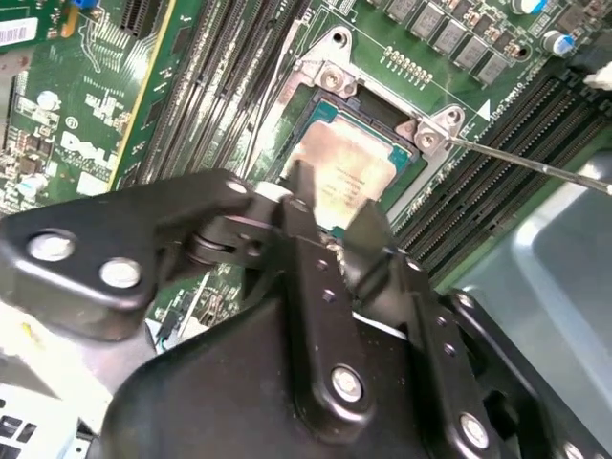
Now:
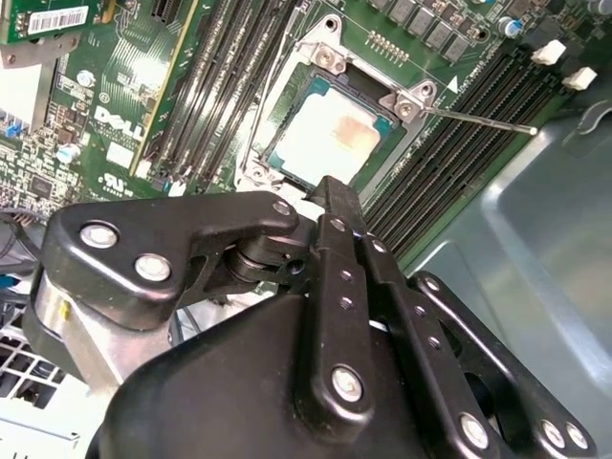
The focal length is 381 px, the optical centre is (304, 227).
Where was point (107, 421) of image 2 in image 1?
on the gripper
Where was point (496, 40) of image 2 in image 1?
[540, 58]
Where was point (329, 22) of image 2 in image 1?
[337, 36]
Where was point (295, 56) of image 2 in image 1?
[295, 77]
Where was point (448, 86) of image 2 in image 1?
[479, 112]
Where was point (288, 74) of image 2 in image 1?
[287, 97]
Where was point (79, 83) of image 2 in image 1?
[41, 106]
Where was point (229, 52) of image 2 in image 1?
[216, 70]
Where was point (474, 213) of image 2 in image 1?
[504, 254]
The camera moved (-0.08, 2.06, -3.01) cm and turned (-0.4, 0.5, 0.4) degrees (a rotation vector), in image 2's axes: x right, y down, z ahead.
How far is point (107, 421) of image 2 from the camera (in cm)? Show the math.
Match in image 1: it moves with the camera, so can't triangulate
Depth ≈ 5.0 cm
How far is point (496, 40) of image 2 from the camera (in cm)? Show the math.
Match in image 1: (540, 58)
Lens distortion: small
With the camera's turn undone = (540, 58) rotated by (0.4, -0.5, -0.4) degrees = (535, 54)
Shift in x = 535 − 496 = 39 px
Pixels from centre = 535 − 304 = 231 px
Depth = (focal length × move right − pixels from centre × move ahead) / shift = (381 × (-0.08) − 231 × (-3.01)) / 39 = (-30.48 − (-695.31)) / 39 = 664.83 / 39 = 17.0 cm
